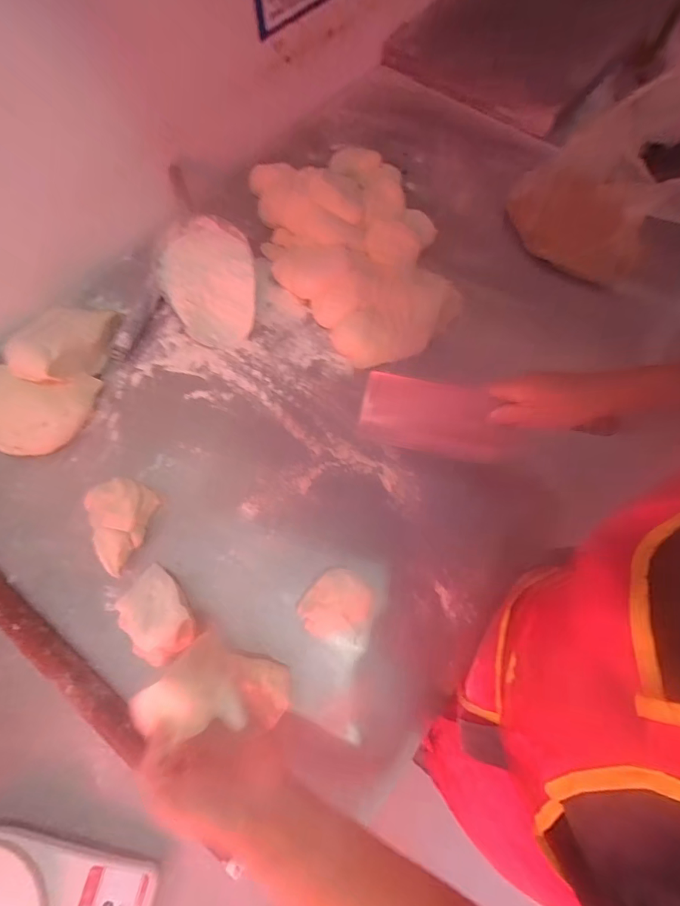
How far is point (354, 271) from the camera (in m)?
0.618
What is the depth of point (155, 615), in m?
0.441
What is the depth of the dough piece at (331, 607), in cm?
48.9
